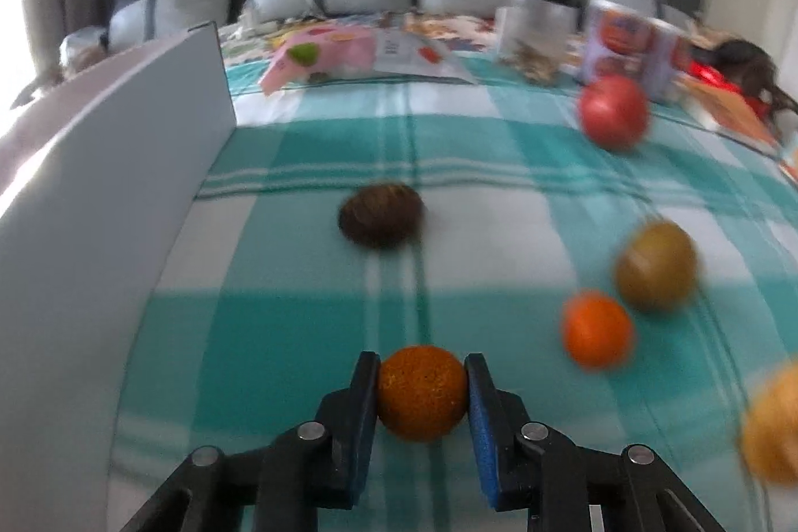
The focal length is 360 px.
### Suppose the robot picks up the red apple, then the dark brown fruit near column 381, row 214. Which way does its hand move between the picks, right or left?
Left.

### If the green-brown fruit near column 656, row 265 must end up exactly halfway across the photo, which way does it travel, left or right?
Left.

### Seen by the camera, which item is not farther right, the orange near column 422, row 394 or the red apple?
The orange.

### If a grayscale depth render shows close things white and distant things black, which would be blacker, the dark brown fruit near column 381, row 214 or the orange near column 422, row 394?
The dark brown fruit.

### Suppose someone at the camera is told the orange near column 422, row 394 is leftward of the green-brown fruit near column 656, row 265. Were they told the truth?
Yes.

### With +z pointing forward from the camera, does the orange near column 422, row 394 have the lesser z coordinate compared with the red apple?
Yes.

